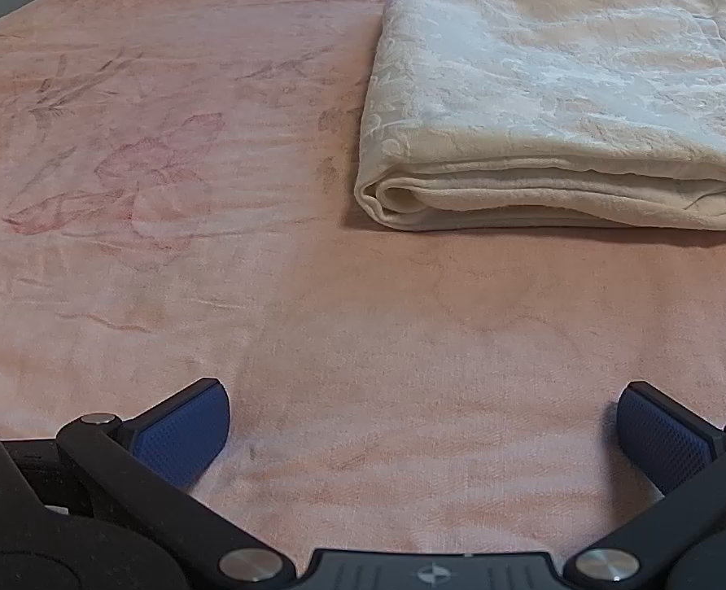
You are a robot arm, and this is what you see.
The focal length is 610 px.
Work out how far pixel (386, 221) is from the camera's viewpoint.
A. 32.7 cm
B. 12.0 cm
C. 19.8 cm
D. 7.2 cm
C.
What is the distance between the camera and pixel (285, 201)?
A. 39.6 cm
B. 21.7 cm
B.
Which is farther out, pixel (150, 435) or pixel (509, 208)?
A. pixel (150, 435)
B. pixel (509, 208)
B.
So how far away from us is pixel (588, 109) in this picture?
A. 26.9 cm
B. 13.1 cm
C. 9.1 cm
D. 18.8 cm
D.
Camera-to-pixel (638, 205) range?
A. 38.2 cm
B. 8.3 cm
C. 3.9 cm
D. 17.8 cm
D.
